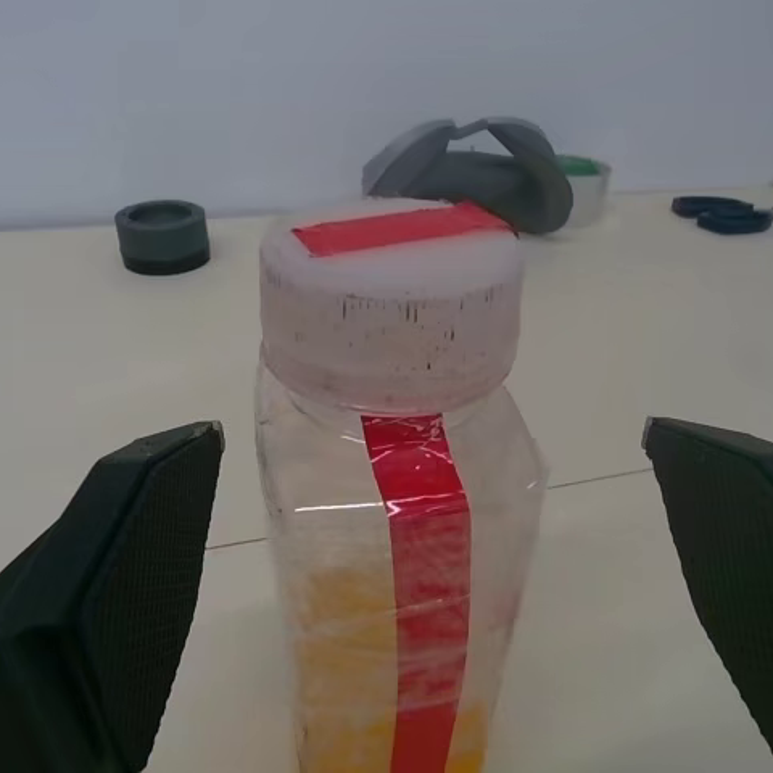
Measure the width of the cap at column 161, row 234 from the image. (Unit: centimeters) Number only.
6.0
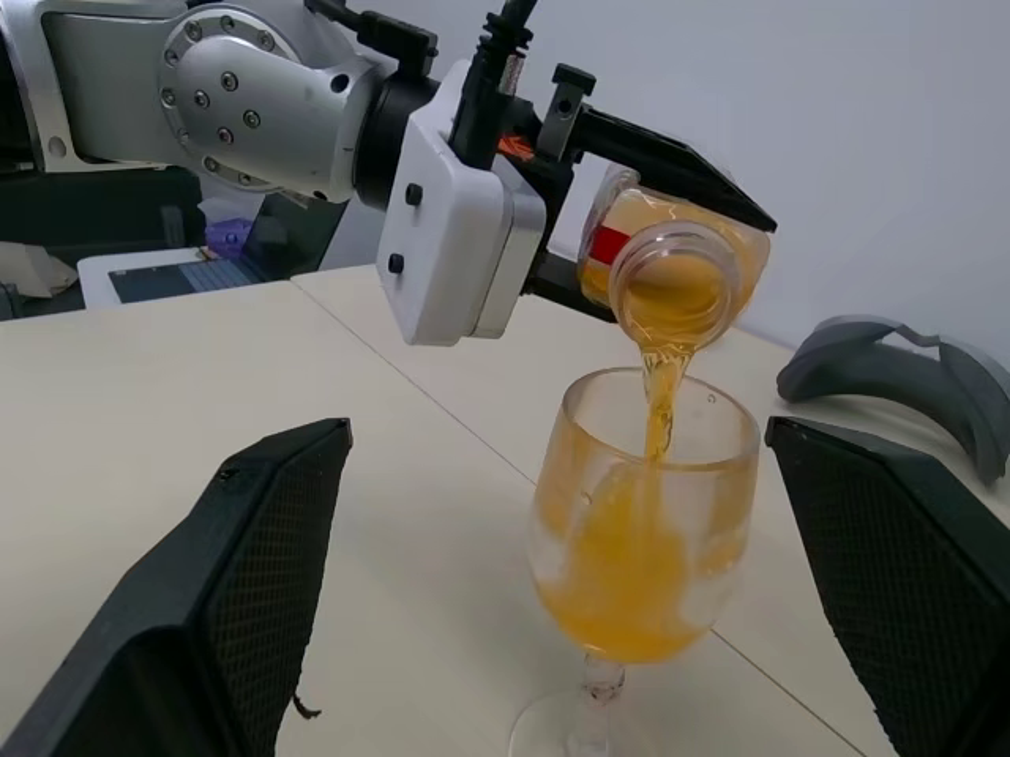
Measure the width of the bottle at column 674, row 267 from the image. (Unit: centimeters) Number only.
5.4
